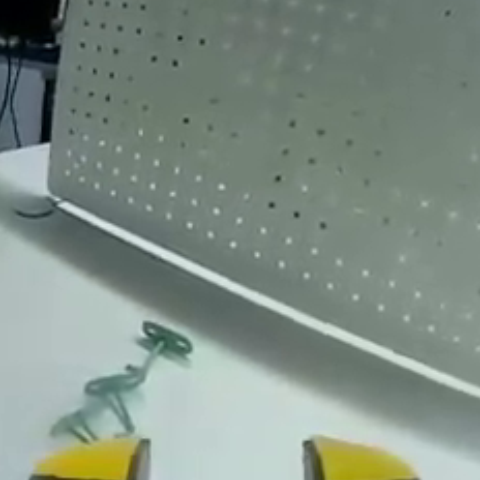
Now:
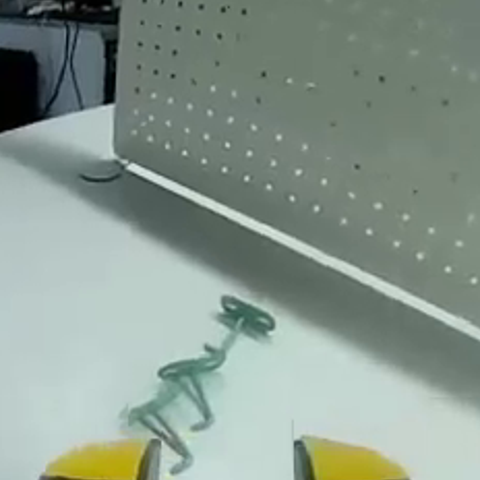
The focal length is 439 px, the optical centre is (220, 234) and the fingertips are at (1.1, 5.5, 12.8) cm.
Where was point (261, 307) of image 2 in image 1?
[180, 332]
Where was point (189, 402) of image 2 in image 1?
[113, 416]
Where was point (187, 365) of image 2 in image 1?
[110, 381]
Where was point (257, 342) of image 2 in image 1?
[176, 363]
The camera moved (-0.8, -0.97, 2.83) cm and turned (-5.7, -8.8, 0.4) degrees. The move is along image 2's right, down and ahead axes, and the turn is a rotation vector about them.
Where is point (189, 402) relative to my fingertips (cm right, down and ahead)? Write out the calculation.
In image 1: (113, 416)
Lens distortion: too large to triangulate
Depth by eye ≈ 25.6 cm
Right of the camera ≈ -1.9 cm
Down from the camera ≈ 10.4 cm
From the fingertips = (right, down, depth) − fingertips = (-1.9, 10.4, 25.6) − (1.1, 5.5, 12.8) = (-3.0, 4.9, 12.8) cm
Between the fingers? no
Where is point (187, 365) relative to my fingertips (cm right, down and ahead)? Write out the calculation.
In image 1: (110, 381)
Lens distortion: too large to triangulate
Depth by eye ≈ 26.3 cm
Right of the camera ≈ -2.1 cm
Down from the camera ≈ 8.1 cm
From the fingertips = (right, down, depth) − fingertips = (-2.1, 8.1, 26.3) − (1.1, 5.5, 12.8) = (-3.2, 2.6, 13.5) cm
Between the fingers? no
